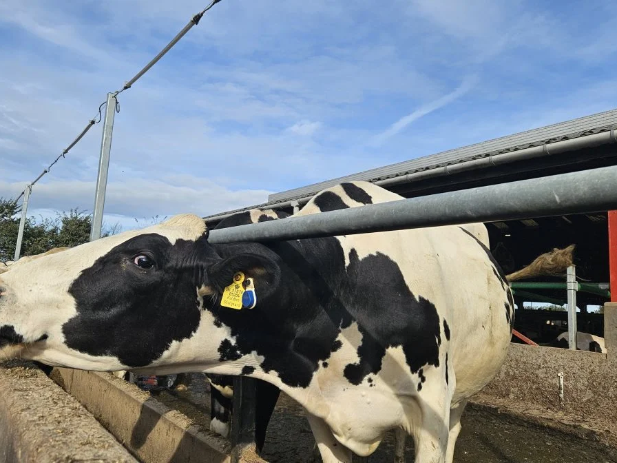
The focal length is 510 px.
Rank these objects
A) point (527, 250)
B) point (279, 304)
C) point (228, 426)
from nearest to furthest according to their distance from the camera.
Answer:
point (279, 304) < point (228, 426) < point (527, 250)

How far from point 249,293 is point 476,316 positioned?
192cm

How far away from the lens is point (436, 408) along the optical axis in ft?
8.84

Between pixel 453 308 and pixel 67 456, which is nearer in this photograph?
pixel 67 456

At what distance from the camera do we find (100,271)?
2128 mm

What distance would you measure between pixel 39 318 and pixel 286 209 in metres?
10.3

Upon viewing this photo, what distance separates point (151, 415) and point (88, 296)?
1.58 metres

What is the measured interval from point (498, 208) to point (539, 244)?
10.4 m

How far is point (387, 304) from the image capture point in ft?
8.85

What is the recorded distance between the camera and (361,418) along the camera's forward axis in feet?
8.63

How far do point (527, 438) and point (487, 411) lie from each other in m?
0.89

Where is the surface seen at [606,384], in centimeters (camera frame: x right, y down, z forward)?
(307, 158, 545)

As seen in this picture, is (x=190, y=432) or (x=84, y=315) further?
(x=190, y=432)

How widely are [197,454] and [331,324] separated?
1111 mm

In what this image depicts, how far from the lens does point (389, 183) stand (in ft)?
24.4

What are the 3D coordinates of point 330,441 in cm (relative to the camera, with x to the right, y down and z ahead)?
(13, 121, 293)

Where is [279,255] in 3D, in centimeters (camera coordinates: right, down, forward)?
(-15, 12, 254)

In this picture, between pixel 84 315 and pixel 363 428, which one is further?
pixel 363 428

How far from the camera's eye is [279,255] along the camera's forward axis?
254 centimetres

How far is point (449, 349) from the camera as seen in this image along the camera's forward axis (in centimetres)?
294

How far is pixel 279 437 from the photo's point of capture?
4996mm

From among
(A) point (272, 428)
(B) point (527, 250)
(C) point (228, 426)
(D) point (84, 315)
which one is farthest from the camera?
(B) point (527, 250)

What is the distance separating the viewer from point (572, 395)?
18.8 feet
